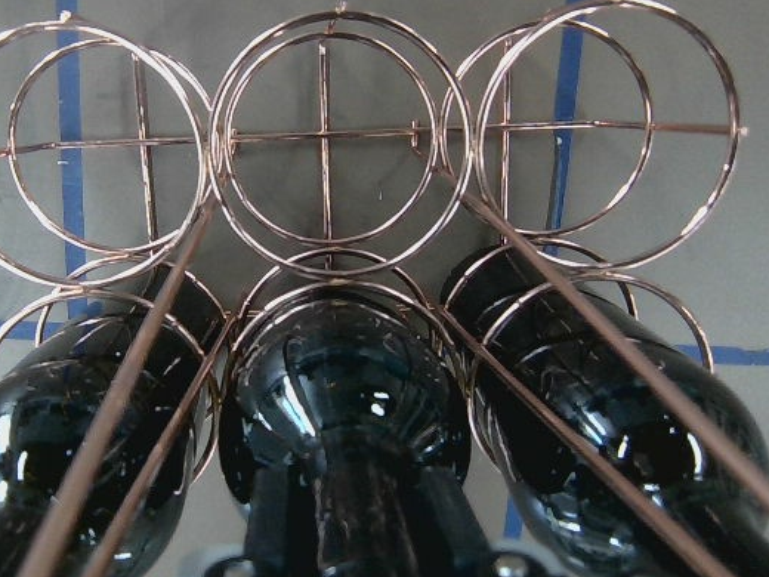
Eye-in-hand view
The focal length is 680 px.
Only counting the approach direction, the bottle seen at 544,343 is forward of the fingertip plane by 7.0 cm.
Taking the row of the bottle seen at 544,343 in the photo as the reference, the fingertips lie below it.
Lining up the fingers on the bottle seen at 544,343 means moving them 6.8 cm to the right and 2.4 cm up.
